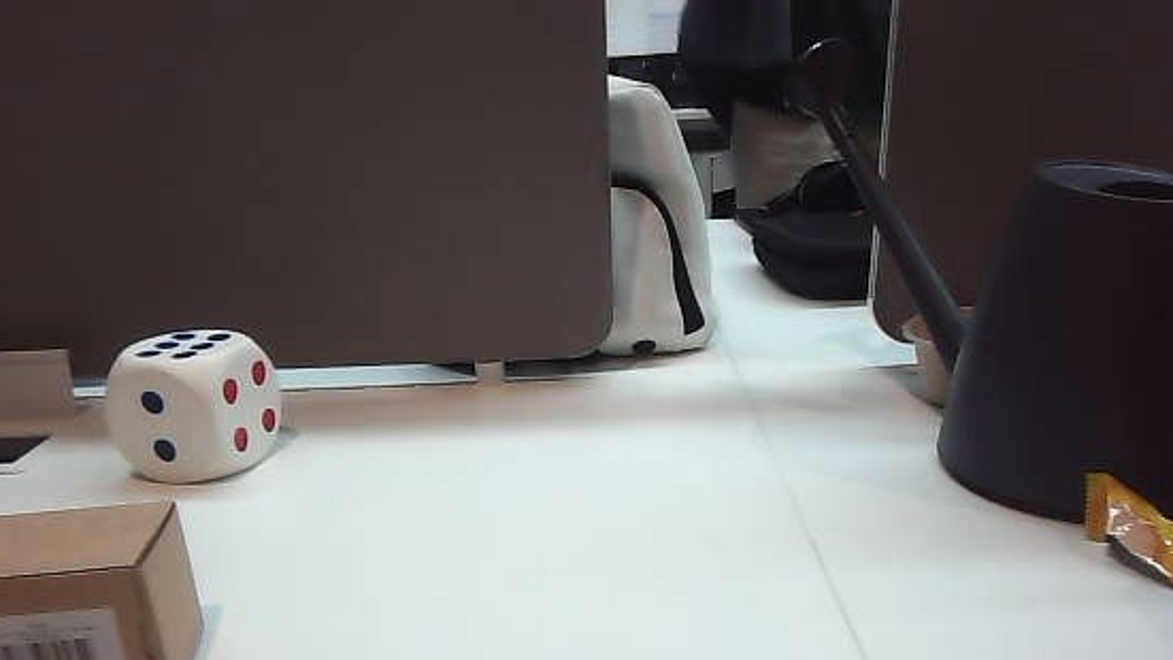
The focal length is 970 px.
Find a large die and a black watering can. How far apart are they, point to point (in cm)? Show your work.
Large die: at (192, 403), depth ≈ 60.2 cm
Black watering can: at (1084, 339), depth ≈ 49.5 cm
Gap across the image ≈ 49.6 cm
Depth gap = 60.2 - 49.5 = 10.7 cm
Straight-line distance = sqrt(gap across the image^2 + depth gap^2) = sqrt(49.6^2 + 10.7^2) = 50.7 cm
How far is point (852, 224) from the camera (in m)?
1.034
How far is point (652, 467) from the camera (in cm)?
61.7
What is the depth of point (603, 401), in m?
0.738
